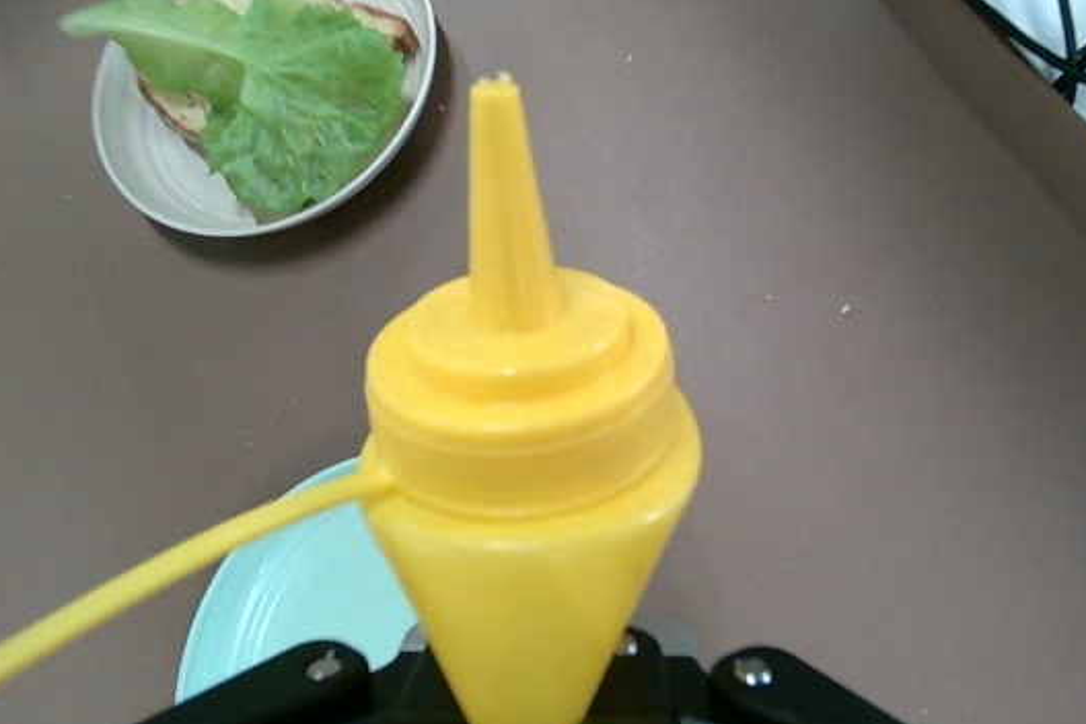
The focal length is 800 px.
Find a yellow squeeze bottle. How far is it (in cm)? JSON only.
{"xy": [535, 443], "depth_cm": 9.8}
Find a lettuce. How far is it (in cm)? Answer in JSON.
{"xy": [297, 79], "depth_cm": 40.5}
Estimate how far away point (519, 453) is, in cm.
9.8
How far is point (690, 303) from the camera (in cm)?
38.4
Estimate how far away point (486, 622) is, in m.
0.104
